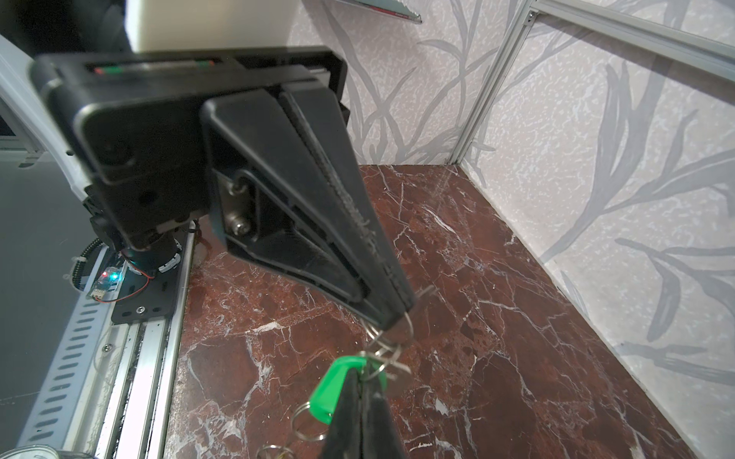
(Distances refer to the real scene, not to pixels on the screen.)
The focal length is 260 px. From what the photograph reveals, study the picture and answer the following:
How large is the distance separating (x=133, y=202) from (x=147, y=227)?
0.042 ft

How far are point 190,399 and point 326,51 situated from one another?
0.38 meters

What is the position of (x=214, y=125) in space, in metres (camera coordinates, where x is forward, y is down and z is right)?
(0.071, -0.027, -0.039)

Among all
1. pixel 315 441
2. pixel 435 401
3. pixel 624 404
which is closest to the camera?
pixel 315 441

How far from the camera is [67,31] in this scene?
0.13 metres

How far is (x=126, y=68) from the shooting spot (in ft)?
0.23

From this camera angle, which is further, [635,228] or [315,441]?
[635,228]

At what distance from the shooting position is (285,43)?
0.10 metres

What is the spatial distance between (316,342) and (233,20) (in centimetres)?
37.4

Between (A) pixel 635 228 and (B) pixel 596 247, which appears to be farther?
(B) pixel 596 247

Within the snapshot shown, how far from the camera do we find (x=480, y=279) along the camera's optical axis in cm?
52.9

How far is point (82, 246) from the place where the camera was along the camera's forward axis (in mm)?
411

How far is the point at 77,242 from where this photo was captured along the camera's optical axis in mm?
413

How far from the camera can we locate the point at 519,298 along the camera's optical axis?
20.27 inches

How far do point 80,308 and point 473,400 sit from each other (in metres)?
0.56

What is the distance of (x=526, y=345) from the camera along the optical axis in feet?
1.48

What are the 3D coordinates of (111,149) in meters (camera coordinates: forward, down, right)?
(0.065, -0.019, -0.062)
